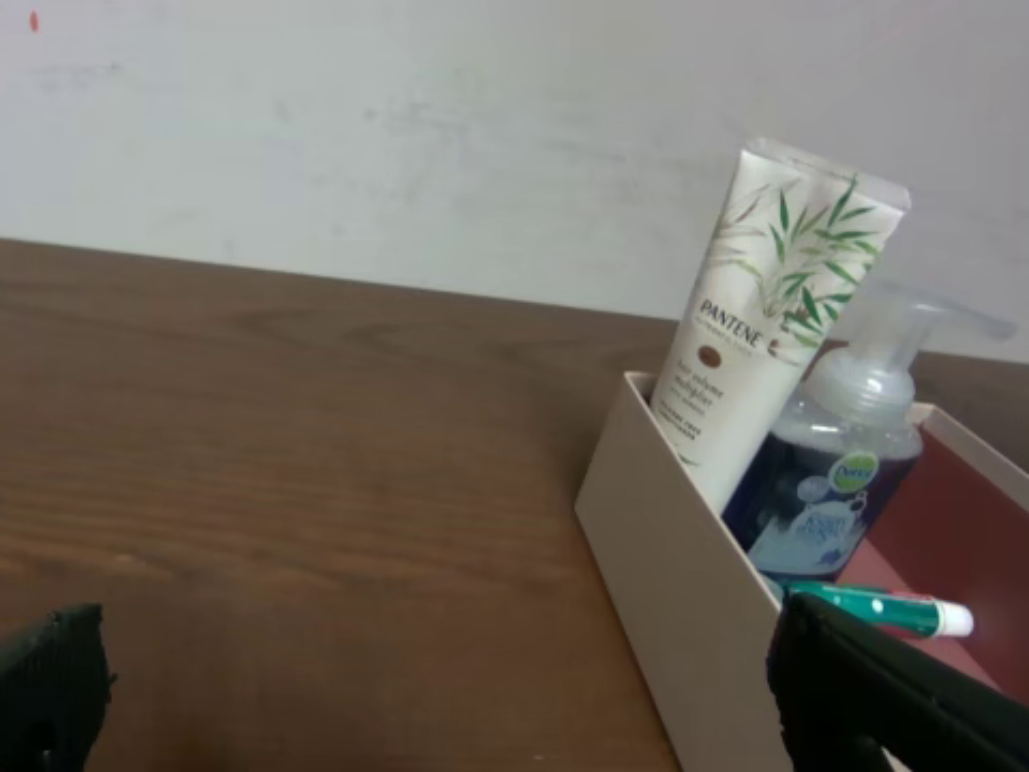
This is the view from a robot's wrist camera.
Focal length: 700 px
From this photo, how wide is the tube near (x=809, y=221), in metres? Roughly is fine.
0.05 metres
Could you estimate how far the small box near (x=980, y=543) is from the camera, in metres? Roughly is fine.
0.35 metres
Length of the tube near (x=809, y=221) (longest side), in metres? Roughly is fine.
0.13 metres
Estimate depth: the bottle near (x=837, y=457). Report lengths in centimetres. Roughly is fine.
32 centimetres
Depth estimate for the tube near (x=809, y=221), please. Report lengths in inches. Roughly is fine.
10 inches
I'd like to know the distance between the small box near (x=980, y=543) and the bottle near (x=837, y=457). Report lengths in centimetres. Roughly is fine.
11 centimetres
